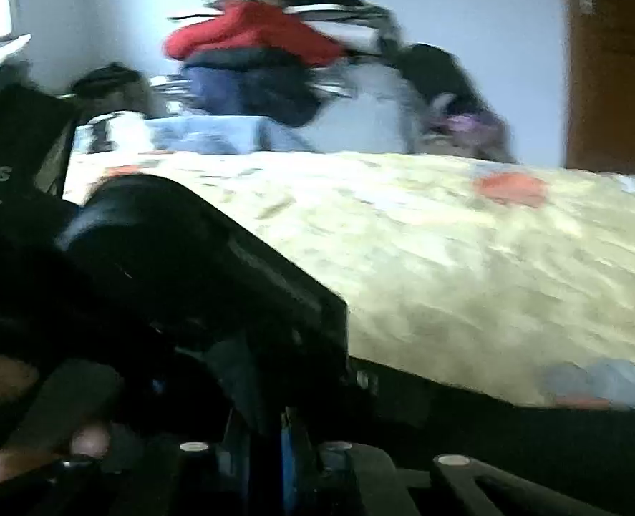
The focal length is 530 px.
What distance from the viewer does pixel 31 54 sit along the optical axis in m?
2.625

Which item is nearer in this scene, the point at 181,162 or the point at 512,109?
the point at 181,162

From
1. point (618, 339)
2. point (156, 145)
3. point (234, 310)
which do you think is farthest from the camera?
point (156, 145)

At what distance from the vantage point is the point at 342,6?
2.159 m

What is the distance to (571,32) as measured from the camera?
2.180m

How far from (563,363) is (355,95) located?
6.514ft

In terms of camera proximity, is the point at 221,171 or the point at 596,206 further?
the point at 221,171

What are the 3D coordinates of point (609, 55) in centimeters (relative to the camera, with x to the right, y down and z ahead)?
(138.1, -96.9, 213.8)

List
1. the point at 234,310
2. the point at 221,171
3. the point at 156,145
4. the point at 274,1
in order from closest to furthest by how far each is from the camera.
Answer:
the point at 234,310
the point at 221,171
the point at 156,145
the point at 274,1

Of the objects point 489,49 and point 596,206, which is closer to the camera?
point 596,206

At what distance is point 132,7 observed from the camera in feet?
9.261

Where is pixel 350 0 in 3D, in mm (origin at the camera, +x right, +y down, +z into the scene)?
(165, -1152, 2211)

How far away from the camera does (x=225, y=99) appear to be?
6.397 feet

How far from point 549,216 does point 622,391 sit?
0.772 feet

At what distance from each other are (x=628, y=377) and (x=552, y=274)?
0.118 meters

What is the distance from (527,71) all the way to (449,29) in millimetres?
422

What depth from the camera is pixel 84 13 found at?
2922mm

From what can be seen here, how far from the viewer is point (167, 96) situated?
2056 mm

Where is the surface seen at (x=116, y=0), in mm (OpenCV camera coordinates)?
(-1173, -1592, 2838)

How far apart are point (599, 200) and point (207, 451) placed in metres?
0.481

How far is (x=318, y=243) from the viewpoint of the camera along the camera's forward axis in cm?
43.0

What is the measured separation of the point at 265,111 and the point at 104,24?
1.695 m

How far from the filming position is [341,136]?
6.648 feet
